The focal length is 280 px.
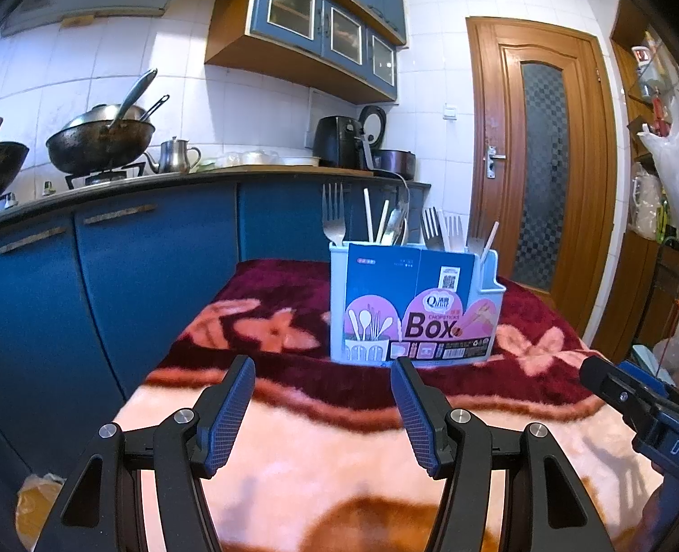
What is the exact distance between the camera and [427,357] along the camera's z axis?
267 mm

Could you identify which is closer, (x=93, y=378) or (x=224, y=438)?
(x=224, y=438)

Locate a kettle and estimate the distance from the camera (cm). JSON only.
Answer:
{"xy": [175, 155], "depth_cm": 78.2}

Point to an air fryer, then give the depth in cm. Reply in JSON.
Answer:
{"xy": [336, 141], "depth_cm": 116.6}

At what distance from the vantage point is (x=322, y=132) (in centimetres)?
120.1

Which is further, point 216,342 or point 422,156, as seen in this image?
point 422,156

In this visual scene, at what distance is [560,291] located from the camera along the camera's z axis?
1190 millimetres

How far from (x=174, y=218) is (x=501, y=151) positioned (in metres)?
1.511

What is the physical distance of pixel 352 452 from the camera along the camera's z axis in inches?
6.62

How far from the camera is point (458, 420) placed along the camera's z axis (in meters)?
0.071

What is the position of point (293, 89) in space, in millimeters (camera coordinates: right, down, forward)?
(-225, -983, 1214)

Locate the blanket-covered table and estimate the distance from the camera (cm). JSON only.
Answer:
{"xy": [331, 453], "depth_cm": 16.7}

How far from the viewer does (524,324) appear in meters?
0.351

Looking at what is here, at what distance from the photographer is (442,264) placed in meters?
0.243

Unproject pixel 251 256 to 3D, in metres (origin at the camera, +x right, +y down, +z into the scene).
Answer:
(-0.223, -0.051, 0.687)

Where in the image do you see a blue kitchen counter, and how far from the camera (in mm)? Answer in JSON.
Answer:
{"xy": [150, 232], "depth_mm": 454}

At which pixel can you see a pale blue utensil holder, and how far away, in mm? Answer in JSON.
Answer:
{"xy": [489, 290], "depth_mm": 257}

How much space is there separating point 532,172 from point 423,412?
1579 mm

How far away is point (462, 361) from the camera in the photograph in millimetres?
274

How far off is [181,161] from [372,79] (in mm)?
1052

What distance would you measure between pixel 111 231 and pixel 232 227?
0.950 ft

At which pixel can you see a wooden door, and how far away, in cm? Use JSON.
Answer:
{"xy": [543, 169], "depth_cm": 110.4}
